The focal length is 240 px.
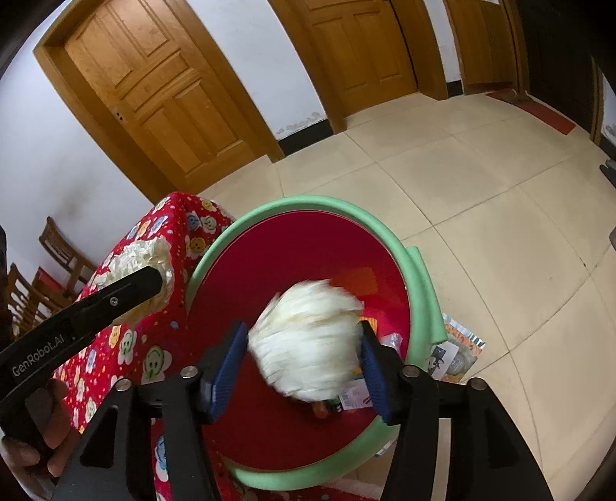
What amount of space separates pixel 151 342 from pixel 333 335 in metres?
0.150

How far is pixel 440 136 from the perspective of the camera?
996 millimetres

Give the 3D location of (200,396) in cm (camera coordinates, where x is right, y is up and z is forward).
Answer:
(-3.4, -4.4, 6.6)

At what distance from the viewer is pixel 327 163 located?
1.207 m

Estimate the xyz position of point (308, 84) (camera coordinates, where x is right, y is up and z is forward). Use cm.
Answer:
(3.6, 103.9, 109.8)

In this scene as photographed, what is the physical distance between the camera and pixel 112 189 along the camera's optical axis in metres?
1.246

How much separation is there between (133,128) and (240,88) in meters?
0.856

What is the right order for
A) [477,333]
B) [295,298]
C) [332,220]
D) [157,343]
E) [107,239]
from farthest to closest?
[107,239]
[477,333]
[332,220]
[157,343]
[295,298]

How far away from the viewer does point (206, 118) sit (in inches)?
50.49

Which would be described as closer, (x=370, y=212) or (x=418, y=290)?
(x=418, y=290)

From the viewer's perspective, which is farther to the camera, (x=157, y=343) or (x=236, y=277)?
(x=236, y=277)

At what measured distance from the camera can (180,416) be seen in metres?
0.051

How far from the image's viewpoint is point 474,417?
0.046 metres

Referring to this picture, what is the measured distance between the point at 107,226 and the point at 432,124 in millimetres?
2439

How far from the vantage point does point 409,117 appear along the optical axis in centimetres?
119.7

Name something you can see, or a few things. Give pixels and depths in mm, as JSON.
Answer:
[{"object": "printed packet", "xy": [458, 346], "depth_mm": 293}]

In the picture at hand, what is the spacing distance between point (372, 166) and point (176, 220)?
1004mm

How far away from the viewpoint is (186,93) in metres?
1.111
